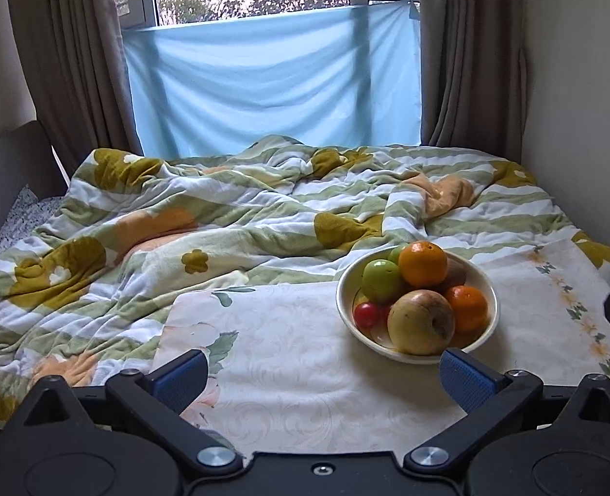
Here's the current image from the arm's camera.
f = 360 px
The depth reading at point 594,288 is 0.40 meters.
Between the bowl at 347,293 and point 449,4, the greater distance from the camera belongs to point 449,4.
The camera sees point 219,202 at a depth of 0.98 meters.
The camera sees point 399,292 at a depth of 0.40 meters.
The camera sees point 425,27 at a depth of 1.16 meters.
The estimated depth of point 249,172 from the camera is 1.12 meters.
